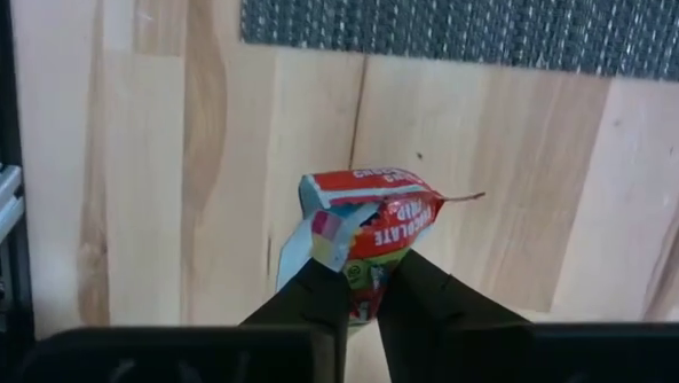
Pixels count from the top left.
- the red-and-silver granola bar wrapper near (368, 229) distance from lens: 8.1 centimeters
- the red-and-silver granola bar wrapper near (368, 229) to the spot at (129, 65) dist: 15.7 centimeters
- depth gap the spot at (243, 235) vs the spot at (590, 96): 4.0 centimeters
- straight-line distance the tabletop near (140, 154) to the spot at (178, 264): 5.9 centimeters
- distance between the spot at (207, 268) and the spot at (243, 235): 2.8 centimeters
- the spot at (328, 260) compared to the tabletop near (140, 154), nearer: the spot at (328, 260)
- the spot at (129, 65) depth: 17.4 centimeters
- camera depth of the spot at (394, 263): 8.4 centimeters
